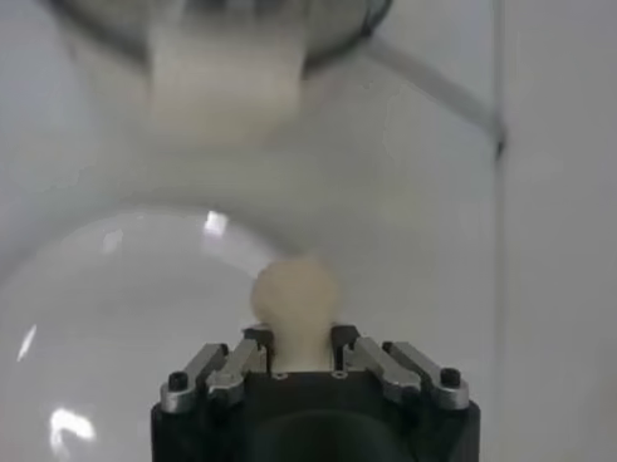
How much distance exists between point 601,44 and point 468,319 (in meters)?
0.425

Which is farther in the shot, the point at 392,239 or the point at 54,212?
the point at 392,239

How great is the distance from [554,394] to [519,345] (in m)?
0.069

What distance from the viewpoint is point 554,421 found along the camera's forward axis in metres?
0.476

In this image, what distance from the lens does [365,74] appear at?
0.470 m

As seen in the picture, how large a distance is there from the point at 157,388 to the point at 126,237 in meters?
0.138

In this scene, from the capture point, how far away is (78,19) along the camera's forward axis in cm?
24.0

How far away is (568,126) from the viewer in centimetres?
54.4

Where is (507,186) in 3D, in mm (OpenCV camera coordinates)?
(233, -52, 504)

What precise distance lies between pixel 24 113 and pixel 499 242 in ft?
1.678

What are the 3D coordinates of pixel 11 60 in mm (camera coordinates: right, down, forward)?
(-275, -158, 366)

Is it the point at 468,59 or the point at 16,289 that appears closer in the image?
the point at 16,289

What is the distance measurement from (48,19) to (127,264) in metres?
0.249

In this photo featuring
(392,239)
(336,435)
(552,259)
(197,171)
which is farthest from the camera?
(552,259)

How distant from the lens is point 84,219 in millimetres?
365

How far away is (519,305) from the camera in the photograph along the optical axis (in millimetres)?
486

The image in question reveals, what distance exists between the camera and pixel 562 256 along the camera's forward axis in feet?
1.682

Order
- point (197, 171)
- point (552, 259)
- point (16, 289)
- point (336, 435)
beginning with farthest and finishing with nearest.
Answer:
point (552, 259) > point (197, 171) > point (16, 289) > point (336, 435)

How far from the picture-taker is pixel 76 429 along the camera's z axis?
13.25 inches

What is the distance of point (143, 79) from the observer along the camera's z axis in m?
0.253

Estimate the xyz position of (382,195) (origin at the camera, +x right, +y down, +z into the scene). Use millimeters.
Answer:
(79, -39, 456)

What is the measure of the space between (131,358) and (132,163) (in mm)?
180

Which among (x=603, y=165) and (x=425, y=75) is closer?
(x=425, y=75)
